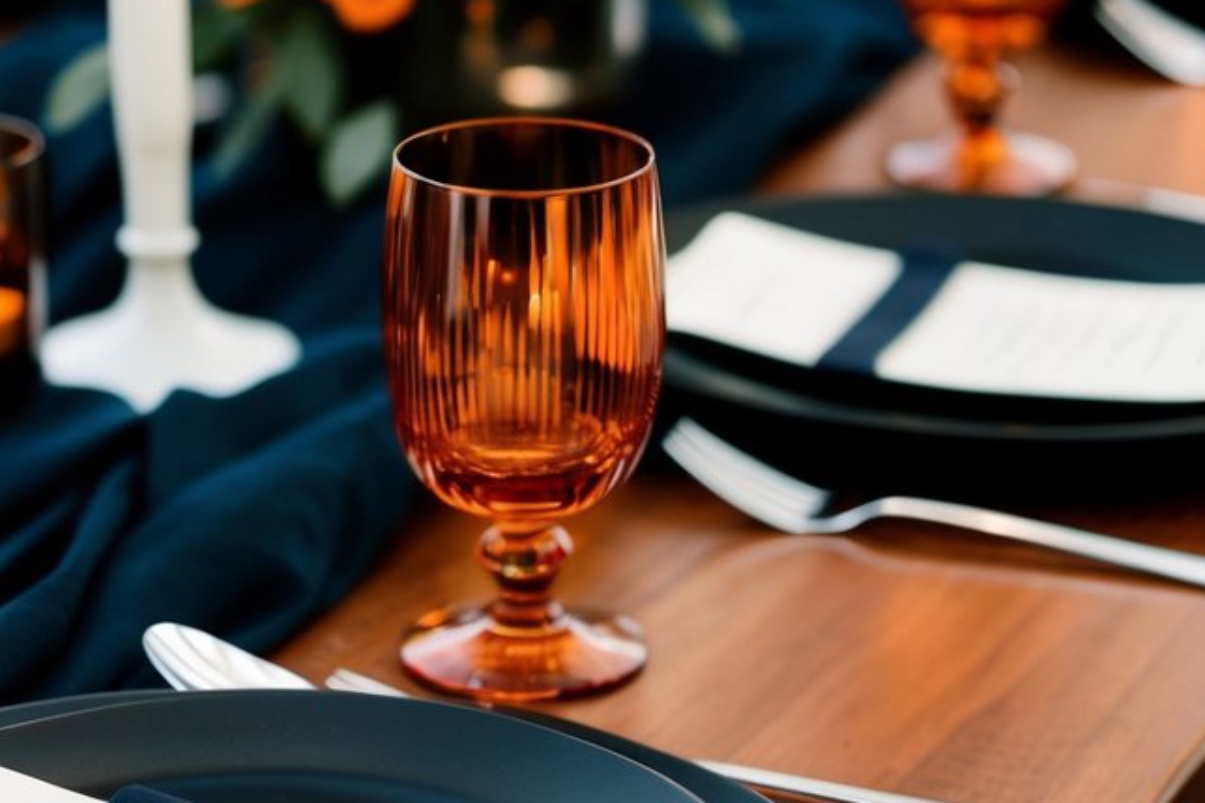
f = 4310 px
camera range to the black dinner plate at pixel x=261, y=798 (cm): 109.6
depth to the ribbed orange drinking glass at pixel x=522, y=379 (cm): 116.4
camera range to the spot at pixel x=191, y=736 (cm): 111.9
